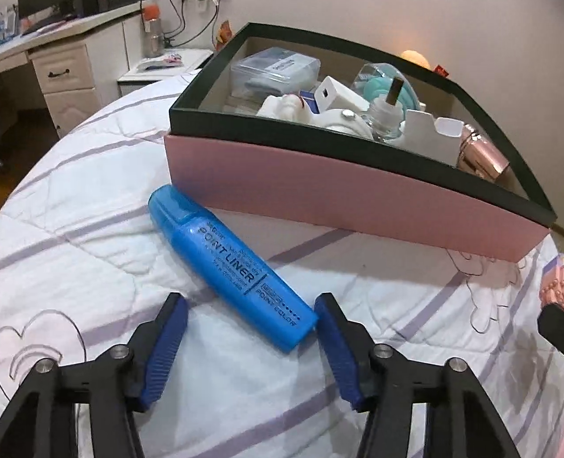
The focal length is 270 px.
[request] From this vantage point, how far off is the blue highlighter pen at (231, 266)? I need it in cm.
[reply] Roughly 11.4 centimeters.
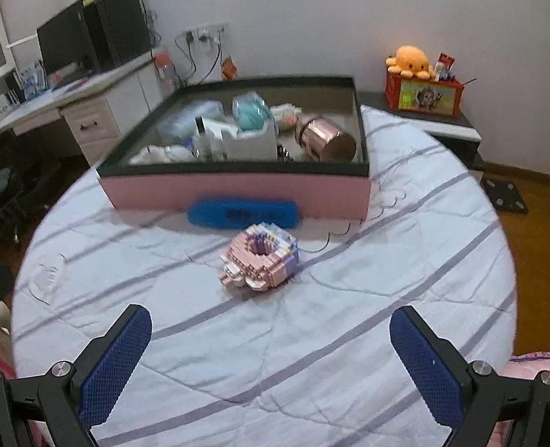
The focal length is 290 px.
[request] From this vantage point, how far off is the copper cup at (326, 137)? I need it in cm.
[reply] Roughly 27.3 centimeters.
